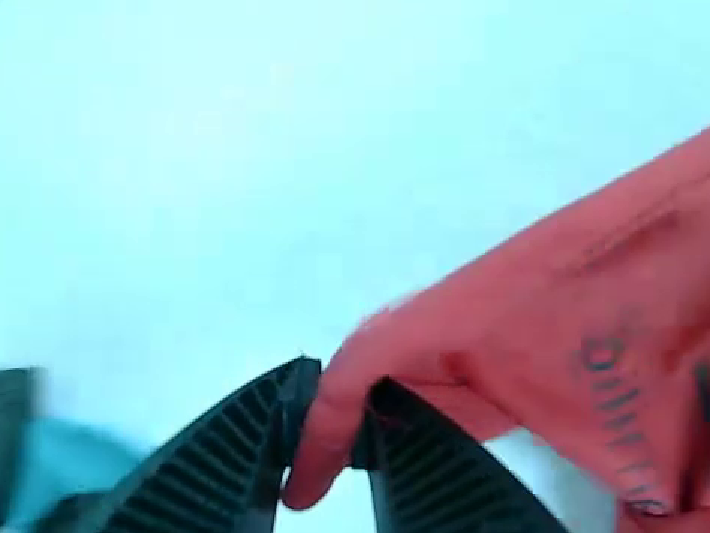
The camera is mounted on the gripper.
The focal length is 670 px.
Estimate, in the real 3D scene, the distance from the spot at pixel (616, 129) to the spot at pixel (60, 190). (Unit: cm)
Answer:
About 26.4cm.
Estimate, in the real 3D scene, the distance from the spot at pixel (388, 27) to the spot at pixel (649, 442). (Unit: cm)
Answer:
About 19.8cm.
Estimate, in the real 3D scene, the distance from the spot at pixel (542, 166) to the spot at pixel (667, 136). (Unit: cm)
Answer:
About 4.7cm.
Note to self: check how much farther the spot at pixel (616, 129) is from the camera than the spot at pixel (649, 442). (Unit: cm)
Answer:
About 3.8cm.
